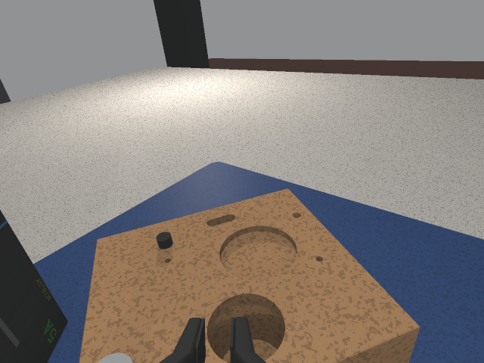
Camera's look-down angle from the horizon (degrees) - 30 degrees
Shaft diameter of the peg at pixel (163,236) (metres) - 0.01 m
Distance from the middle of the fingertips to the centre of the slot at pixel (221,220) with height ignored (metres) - 0.11 m
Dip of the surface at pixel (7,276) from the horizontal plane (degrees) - 90 degrees
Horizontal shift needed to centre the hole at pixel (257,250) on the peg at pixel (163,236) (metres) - 0.07 m
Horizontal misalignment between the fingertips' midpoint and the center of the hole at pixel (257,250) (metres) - 0.08 m
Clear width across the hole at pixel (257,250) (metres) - 0.05 m
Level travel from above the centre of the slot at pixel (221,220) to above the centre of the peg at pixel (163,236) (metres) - 0.04 m
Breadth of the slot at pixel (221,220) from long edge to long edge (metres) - 0.01 m
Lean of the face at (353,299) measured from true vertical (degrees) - 90 degrees
